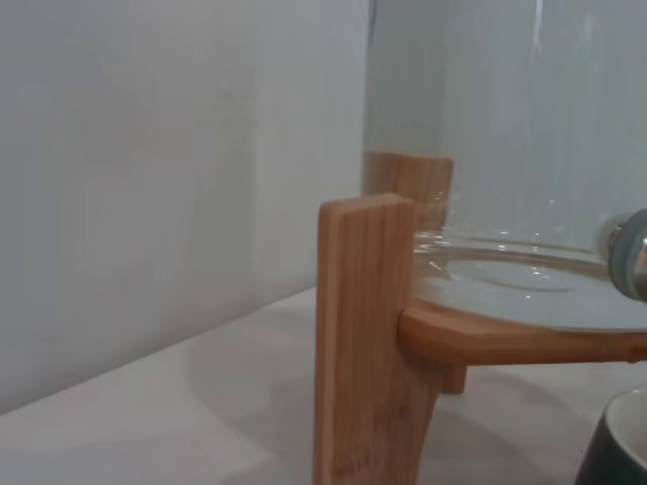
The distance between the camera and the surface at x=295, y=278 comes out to 55.9 cm.
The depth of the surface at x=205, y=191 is 44.3 cm.
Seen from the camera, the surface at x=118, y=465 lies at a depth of 30.9 cm.
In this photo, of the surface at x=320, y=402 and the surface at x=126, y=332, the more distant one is the surface at x=126, y=332.
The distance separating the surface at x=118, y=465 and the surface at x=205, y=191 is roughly 20.1 cm.
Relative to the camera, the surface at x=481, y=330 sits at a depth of 22.0 cm.
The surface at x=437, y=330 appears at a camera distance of 22.7 cm.
